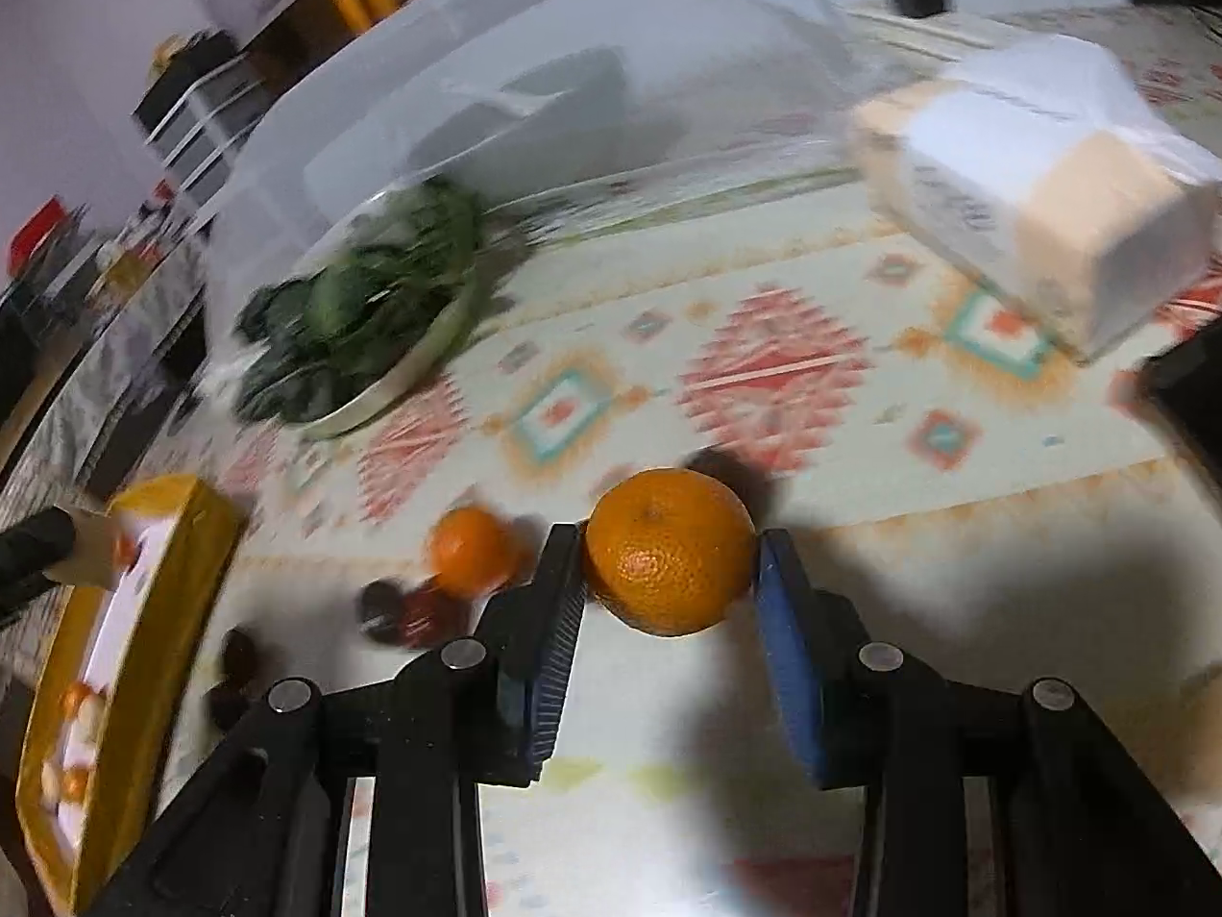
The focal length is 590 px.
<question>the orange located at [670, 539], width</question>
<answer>3 centimeters</answer>
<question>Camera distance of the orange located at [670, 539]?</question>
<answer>11 centimeters</answer>
